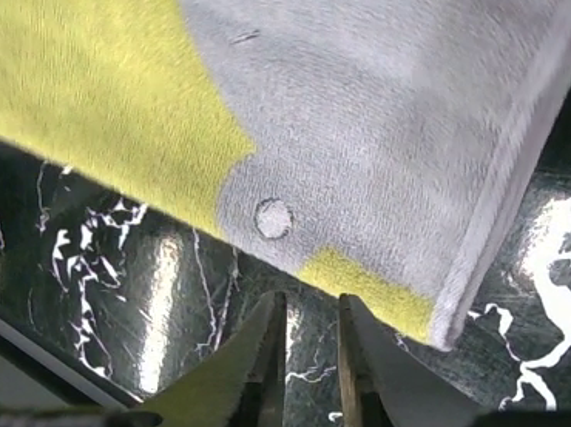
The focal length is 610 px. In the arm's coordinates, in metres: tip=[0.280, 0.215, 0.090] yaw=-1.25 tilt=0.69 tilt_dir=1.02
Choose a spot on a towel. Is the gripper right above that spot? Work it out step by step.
Towel: pixel (323, 76)
Going straight down, the gripper lands at: (404, 224)
Error right in the picture ≈ -0.030 m
Error up in the picture ≈ 0.047 m
Picture right, in the arm's axes = (cos(yaw), sin(yaw)) = (cos(-1.25), sin(-1.25)) = (0.315, -0.949)
Picture up, in the arm's axes = (-sin(yaw), cos(yaw)) = (0.949, 0.315)
Move = error right × picture right + error up × picture up = -0.030 × (0.315, -0.949) + 0.047 × (0.949, 0.315) = (0.035, 0.043) m
New position = tip + move = (0.280, 0.215) + (0.035, 0.043) = (0.315, 0.258) m
Length of the move = √(0.035² + 0.043²) = 0.055 m
Lined up (within 0.02 m)? 0.055 ≥ 0.02, so no
